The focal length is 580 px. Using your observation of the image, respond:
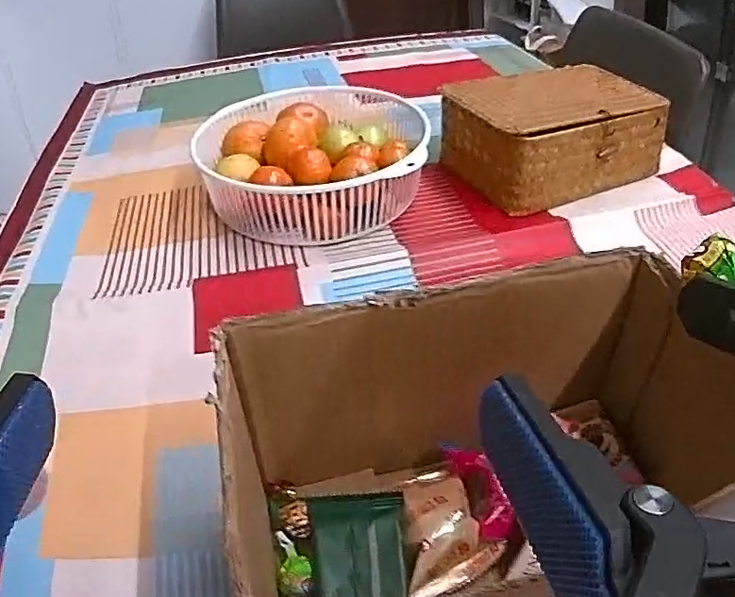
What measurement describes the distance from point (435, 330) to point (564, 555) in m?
0.21

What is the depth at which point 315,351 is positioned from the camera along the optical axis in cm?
27.9

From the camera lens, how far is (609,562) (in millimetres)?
75

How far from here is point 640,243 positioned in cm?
54.7

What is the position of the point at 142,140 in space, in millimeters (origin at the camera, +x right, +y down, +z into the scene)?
(-330, -231, 789)

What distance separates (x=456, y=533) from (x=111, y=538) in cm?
21.2

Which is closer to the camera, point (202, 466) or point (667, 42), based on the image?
point (202, 466)

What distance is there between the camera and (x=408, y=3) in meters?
2.31

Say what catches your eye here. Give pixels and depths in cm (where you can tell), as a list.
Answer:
- lollipop [717,259]
- open cardboard box [349,384]: 29.9 cm
- closed wicker box [552,134]: 54.5 cm

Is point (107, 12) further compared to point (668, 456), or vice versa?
point (107, 12)

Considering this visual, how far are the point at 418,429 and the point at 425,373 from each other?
48 mm

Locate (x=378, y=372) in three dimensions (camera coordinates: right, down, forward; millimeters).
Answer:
(6, 38, 299)

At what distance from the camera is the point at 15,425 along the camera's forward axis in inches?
3.66

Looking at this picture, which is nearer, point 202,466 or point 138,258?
point 202,466

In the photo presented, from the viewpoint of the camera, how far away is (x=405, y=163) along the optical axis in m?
0.53

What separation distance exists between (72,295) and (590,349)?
0.45 meters

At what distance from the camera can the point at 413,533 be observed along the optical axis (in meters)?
0.29

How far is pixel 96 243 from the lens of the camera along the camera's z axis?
0.58 meters
